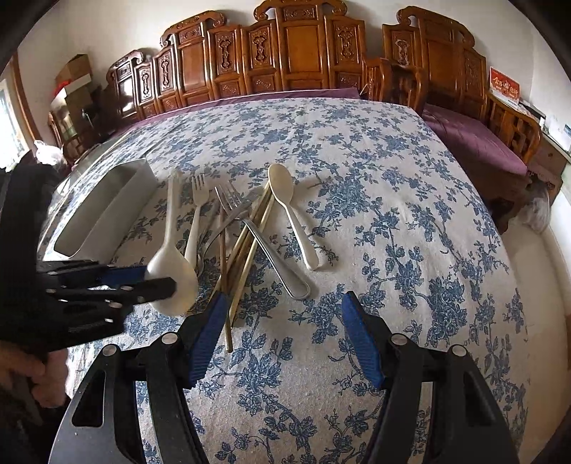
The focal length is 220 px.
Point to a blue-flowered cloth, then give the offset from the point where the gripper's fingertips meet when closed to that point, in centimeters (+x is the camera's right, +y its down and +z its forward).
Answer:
(357,250), offset (7.1, -2.8, 8.1)

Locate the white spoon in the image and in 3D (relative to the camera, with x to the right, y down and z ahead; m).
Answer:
[187, 284], at (-0.084, 0.038, 0.175)

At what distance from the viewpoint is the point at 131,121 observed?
1300 millimetres

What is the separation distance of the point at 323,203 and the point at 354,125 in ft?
0.873

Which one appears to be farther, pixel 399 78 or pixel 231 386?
pixel 399 78

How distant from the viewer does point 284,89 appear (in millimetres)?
1047

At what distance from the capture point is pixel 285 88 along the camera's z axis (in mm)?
1044

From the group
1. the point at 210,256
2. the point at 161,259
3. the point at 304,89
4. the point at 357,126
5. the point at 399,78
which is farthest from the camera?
the point at 304,89

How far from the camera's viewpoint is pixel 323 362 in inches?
5.88

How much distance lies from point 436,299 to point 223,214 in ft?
0.833

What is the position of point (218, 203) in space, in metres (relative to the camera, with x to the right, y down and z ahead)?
(-0.086, -0.050, 0.279)

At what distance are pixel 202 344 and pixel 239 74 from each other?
141.7 centimetres

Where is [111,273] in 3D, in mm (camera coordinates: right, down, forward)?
(-150, 28, 146)

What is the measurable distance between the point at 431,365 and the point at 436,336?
0.392 ft

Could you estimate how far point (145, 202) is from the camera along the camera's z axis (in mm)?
302

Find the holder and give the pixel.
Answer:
(104, 211)

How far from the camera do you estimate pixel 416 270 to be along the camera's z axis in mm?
187

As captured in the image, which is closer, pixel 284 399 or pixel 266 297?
pixel 284 399

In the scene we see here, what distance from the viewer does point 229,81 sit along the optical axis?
1058 millimetres

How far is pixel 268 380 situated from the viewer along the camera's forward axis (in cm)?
14.5
